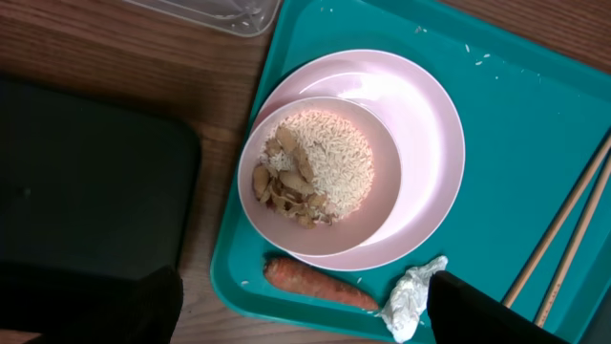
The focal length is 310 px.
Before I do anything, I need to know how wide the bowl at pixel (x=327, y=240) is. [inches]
4.8

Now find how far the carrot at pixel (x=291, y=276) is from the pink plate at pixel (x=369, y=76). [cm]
18.0

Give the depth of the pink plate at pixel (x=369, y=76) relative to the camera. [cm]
25.4

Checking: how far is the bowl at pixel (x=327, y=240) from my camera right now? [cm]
25.1

